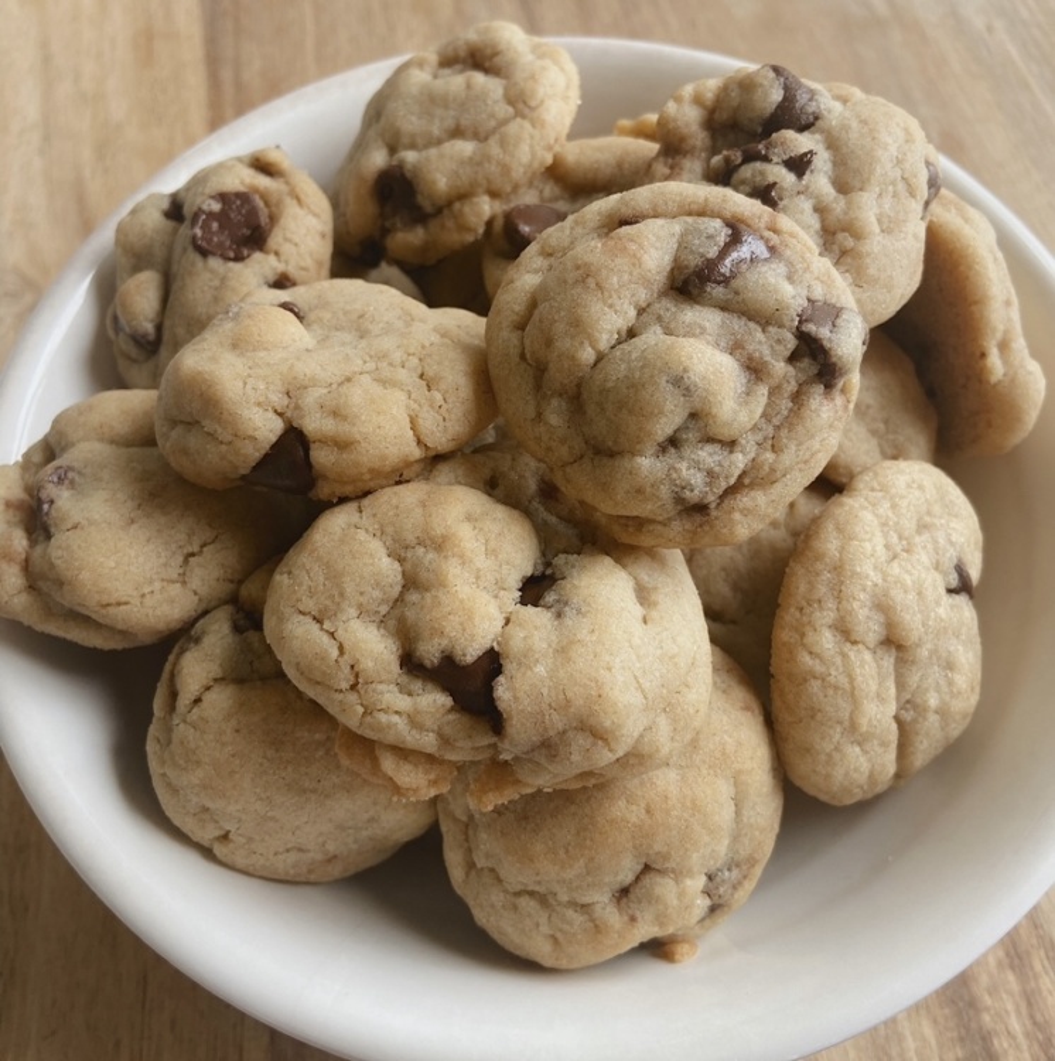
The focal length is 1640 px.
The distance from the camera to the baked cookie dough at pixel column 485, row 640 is eighteen centimetres.
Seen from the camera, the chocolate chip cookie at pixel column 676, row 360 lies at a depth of eighteen centimetres.
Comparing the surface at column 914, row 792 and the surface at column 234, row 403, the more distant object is the surface at column 914, row 792.
